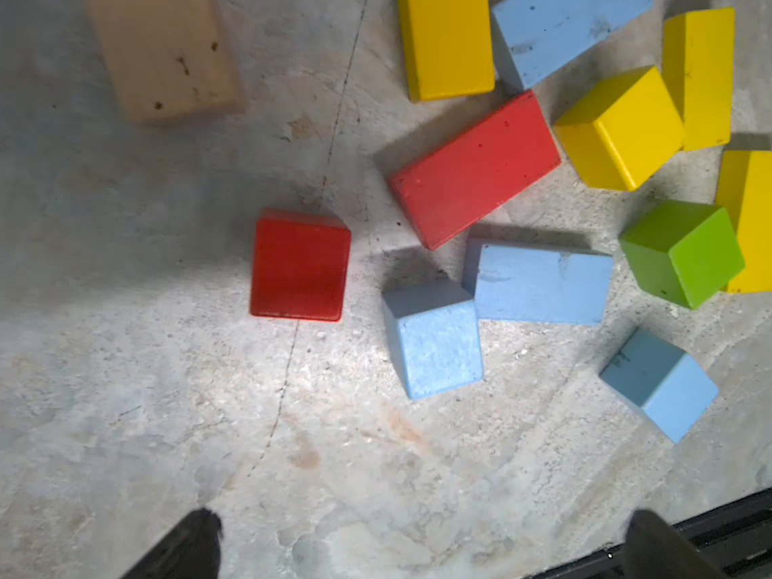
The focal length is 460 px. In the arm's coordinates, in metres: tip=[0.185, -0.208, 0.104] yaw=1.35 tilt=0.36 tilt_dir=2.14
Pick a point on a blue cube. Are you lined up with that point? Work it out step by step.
Blue cube: pixel (434, 339)
Going straight down, the gripper lands at: (359, 348)
Offset right in the picture ≈ 0.023 m
Offset up in the picture ≈ 0.012 m
Picture right, in the arm's axes = (cos(yaw), sin(yaw)) = (cos(1.35), sin(1.35)) = (0.219, 0.976)
Picture up, in the arm's axes = (-sin(yaw), cos(yaw)) = (-0.976, 0.219)
Move = offset right × picture right + offset up × picture up = 0.023 × (0.219, 0.976) + 0.012 × (-0.976, 0.219) = (-0.007, 0.025) m
Goal = tip + move = (0.185, -0.208) + (-0.007, 0.025) = (0.178, -0.183) m
Length of the move = √((-0.007)² + 0.025²) = 0.026 m
Lined up (within 0.02 m)? 0.026 ≥ 0.02, so no
